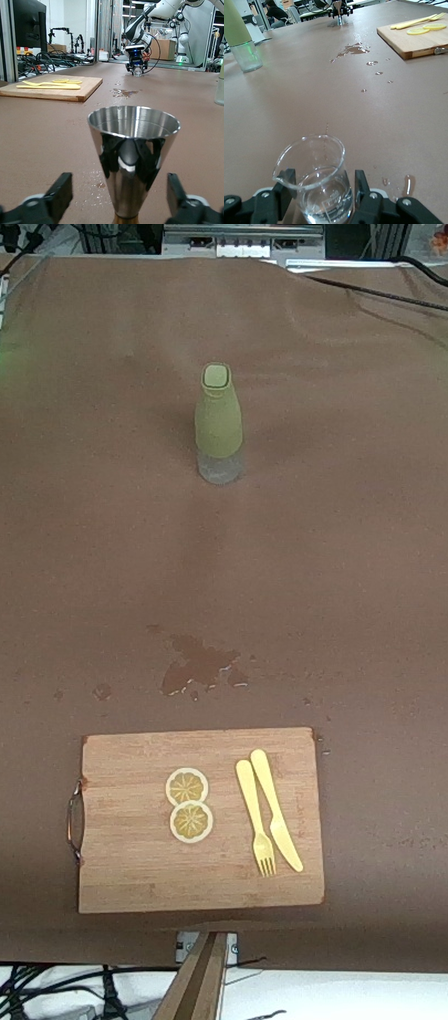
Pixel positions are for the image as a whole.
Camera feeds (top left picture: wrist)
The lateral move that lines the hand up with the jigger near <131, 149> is 1.0 cm right.
